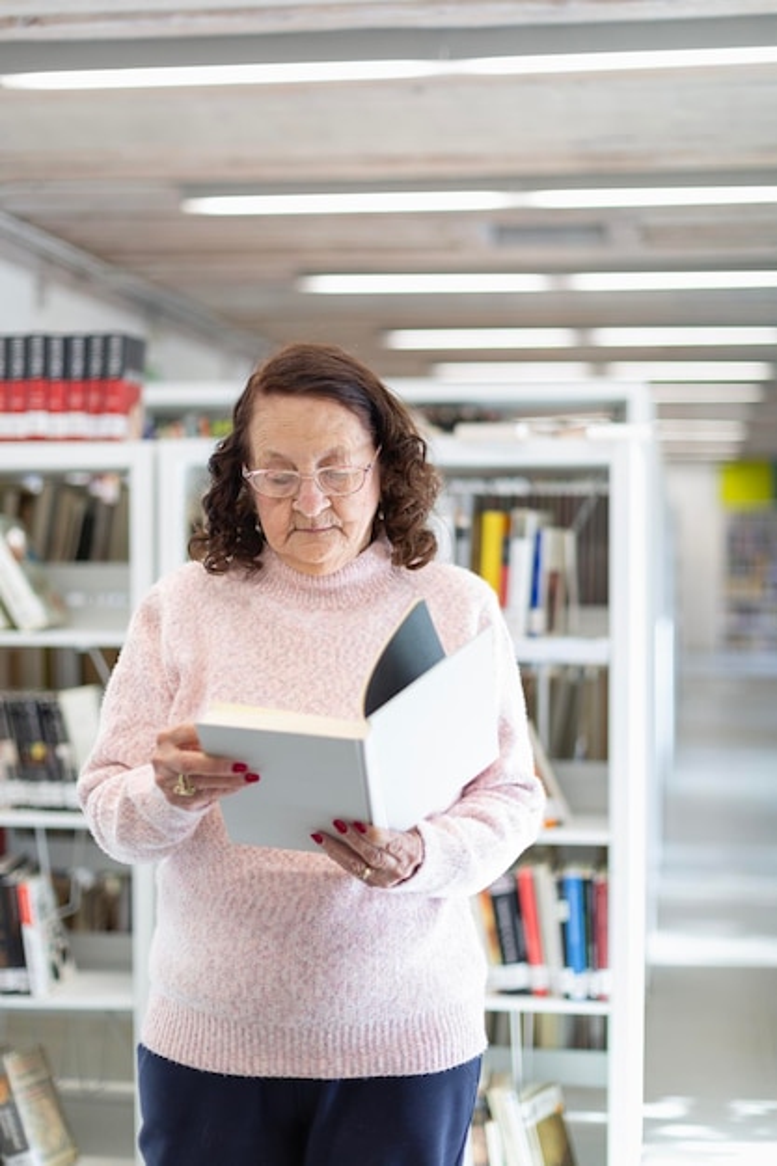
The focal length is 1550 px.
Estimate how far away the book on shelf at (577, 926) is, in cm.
349.6
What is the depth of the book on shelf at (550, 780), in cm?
355.9
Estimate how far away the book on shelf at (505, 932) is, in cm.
353.1
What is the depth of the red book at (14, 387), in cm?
370.7
